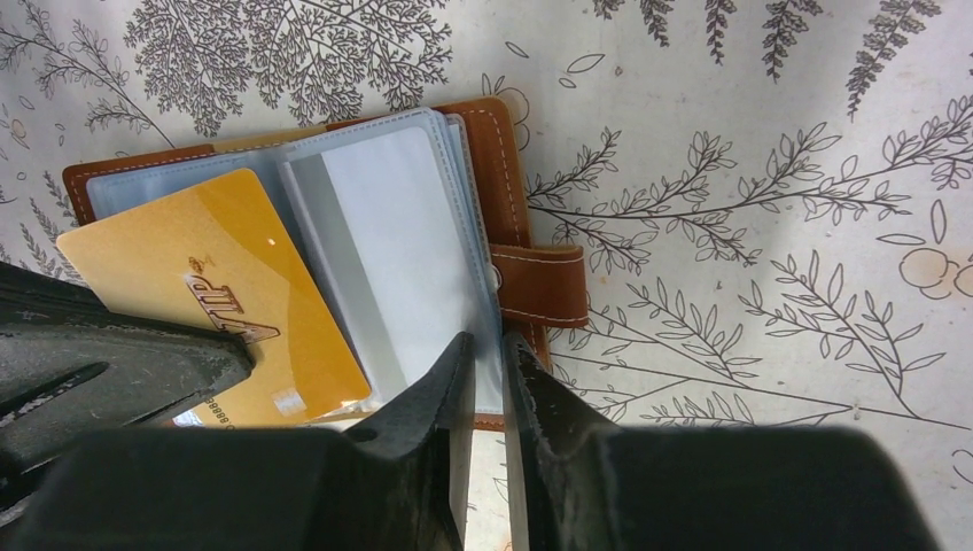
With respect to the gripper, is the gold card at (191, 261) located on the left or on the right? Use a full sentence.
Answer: The side of the gripper that the gold card at (191, 261) is on is the left.
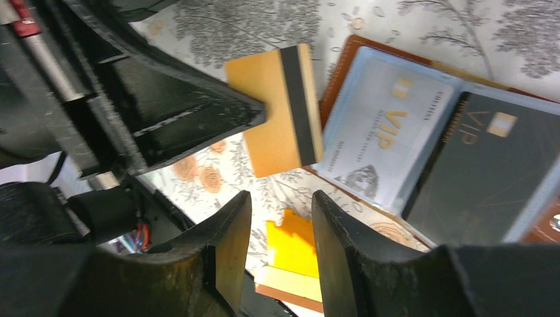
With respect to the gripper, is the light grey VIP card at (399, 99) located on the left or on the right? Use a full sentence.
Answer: The side of the gripper that the light grey VIP card at (399, 99) is on is the right.
